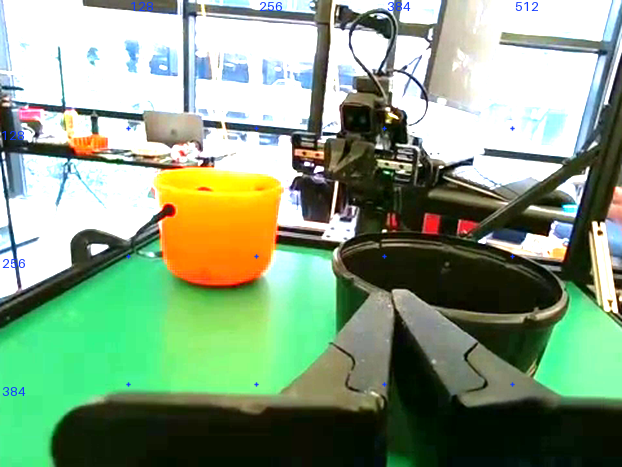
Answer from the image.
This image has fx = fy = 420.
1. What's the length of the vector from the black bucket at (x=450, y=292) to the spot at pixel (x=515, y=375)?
roughly 364 millimetres
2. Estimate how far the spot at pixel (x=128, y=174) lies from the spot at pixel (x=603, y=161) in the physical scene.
roughly 3496 millimetres
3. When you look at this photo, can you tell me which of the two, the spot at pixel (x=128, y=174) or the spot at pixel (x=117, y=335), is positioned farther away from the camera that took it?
the spot at pixel (x=128, y=174)
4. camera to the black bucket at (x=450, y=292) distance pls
roughly 406 millimetres
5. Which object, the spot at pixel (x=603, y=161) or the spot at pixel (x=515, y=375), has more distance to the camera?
the spot at pixel (x=603, y=161)
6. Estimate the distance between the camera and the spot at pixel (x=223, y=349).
roughly 428 millimetres
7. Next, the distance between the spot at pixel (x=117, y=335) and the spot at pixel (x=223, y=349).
roughly 111 millimetres
